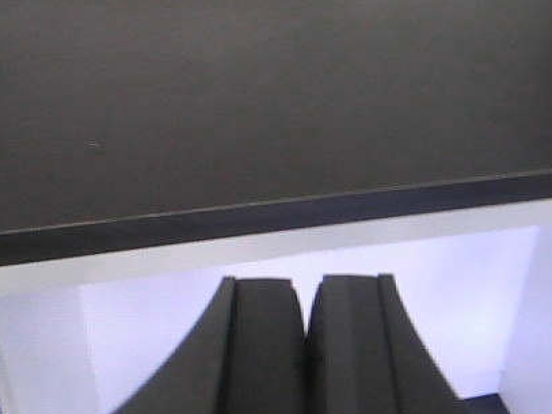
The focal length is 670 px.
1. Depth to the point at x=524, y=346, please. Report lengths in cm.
109.6
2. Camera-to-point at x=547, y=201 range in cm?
46.0
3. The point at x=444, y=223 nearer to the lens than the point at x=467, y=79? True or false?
True
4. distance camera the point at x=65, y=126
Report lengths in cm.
48.0
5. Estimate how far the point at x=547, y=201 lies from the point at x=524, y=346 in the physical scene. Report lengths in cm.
70.9
